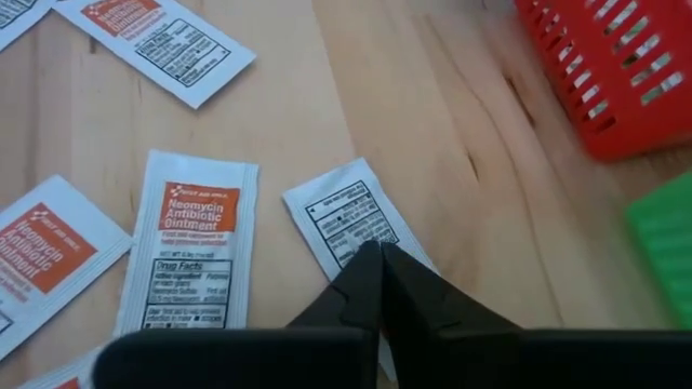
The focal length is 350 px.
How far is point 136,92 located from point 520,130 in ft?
0.467

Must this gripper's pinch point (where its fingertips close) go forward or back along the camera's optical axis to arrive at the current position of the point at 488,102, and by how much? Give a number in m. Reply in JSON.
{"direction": "forward", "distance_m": 0.035}

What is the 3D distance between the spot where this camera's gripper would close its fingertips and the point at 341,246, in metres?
0.013

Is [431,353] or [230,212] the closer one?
[431,353]

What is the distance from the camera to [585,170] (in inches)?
5.63

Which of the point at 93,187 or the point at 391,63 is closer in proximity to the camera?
the point at 93,187

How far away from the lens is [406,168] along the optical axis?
12.6 cm

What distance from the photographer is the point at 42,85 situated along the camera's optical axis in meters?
0.109

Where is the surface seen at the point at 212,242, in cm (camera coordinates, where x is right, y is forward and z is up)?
(-4.0, 10.4, -1.4)

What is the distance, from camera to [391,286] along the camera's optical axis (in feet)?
0.281

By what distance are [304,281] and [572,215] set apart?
0.105 meters

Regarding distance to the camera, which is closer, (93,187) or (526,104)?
(93,187)

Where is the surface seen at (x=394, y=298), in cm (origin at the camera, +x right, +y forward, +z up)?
(1.1, 8.5, -2.5)

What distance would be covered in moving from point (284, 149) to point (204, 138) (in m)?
0.026

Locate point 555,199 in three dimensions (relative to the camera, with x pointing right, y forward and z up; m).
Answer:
(0.080, 0.135, -0.002)

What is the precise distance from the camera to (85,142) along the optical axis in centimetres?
10.6

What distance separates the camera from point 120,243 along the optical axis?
99mm

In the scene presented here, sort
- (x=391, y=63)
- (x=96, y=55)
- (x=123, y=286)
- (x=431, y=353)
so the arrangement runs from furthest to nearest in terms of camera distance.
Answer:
(x=391, y=63)
(x=96, y=55)
(x=123, y=286)
(x=431, y=353)

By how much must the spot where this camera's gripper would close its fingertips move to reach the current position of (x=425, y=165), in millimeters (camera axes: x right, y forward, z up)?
(18, 19, 29)

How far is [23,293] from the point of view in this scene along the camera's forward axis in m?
0.090

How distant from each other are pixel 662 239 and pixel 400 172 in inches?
3.72

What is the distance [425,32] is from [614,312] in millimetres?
130

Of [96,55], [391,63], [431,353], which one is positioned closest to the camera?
[431,353]

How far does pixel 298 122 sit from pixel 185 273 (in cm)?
6.1

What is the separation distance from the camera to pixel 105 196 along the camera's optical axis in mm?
102

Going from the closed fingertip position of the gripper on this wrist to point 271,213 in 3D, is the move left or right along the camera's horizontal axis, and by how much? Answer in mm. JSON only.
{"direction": "left", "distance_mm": 34}

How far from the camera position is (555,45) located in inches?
5.78
